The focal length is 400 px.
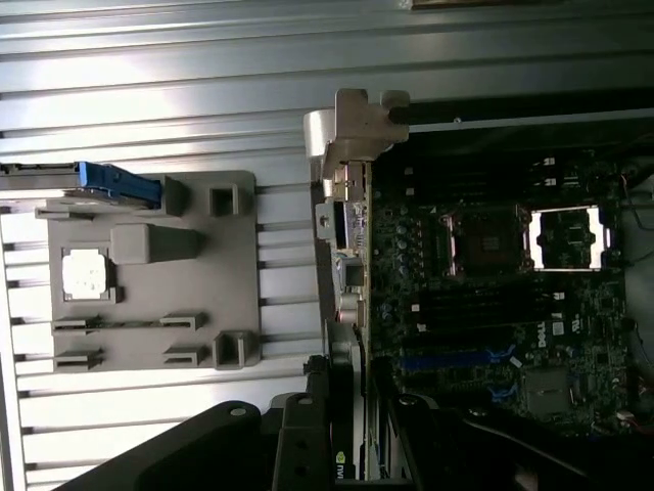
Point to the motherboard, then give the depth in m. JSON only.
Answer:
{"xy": [491, 297], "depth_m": 0.414}

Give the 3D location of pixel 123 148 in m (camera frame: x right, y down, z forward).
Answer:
(-0.217, -0.109, 0.428)

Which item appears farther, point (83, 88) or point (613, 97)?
point (83, 88)

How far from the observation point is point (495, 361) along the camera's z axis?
0.405 m

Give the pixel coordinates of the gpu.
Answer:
(342, 454)

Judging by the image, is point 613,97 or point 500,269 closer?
point 613,97

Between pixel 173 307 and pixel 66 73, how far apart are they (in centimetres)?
27.5

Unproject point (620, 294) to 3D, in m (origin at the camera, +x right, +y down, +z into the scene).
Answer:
(0.312, 0.046, 0.420)

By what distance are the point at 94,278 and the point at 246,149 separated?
0.205 metres

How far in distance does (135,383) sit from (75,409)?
0.073m

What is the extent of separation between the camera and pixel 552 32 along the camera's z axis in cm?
42.7

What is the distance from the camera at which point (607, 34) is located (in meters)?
0.427

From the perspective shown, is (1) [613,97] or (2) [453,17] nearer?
(1) [613,97]

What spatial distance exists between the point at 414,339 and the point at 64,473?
40.8 centimetres

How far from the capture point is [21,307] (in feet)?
1.415

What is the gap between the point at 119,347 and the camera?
425mm

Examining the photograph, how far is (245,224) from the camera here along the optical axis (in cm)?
42.5

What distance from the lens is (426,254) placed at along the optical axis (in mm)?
406

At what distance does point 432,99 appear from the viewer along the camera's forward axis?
0.429 meters
